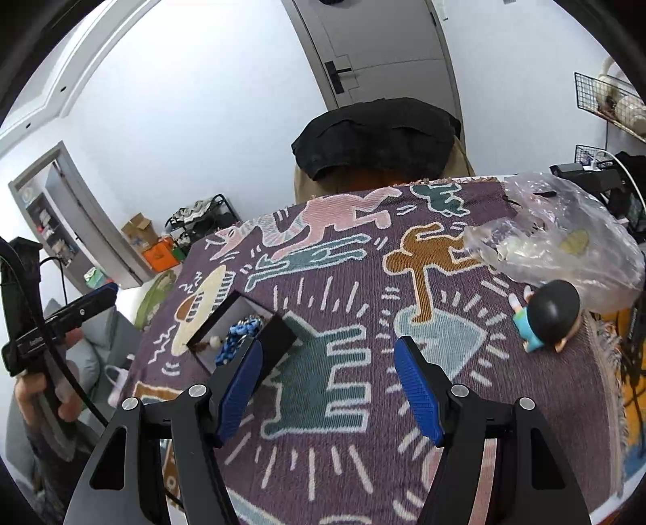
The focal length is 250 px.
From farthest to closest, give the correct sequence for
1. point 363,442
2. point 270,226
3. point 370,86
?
1. point 370,86
2. point 270,226
3. point 363,442

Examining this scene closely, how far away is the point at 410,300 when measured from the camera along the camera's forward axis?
1.016 feet

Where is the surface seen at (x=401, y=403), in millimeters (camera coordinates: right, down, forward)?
(77, 129, 225)

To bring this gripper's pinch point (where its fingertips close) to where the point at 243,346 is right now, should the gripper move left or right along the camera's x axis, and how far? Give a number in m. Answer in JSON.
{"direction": "left", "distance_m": 0.039}

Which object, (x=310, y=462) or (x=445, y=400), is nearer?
(x=445, y=400)

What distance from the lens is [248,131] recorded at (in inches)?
58.26

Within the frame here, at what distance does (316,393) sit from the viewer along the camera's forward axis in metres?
0.263

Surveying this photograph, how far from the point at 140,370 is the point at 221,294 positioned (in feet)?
0.791

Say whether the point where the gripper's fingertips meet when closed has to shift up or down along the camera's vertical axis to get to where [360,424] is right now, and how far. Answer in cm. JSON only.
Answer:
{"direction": "down", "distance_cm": 11.3}

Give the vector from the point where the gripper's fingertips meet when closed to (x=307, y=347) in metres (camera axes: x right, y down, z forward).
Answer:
(-0.026, 0.054, 0.182)

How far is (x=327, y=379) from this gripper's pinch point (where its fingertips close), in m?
0.164

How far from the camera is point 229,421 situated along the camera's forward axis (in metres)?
0.071

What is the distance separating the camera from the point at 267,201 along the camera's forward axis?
1.910 m

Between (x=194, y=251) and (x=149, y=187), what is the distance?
191.9 centimetres

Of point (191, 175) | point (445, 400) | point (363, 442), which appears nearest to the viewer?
point (445, 400)

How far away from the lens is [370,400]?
0.784ft

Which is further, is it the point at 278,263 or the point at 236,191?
the point at 236,191

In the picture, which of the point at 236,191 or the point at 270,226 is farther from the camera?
the point at 236,191

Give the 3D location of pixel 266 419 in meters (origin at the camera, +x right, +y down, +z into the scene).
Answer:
(-0.072, 0.168, 0.256)

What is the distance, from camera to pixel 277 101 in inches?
51.96

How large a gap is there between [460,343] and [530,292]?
0.118 metres

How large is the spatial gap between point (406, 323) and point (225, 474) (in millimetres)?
295

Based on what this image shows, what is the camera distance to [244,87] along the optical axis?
1.228 metres

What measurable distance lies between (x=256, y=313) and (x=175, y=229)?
2031 millimetres

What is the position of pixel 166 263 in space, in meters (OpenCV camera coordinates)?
(-1.754, -0.153, 2.320)

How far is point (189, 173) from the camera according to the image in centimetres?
170.5

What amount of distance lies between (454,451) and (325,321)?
0.937ft
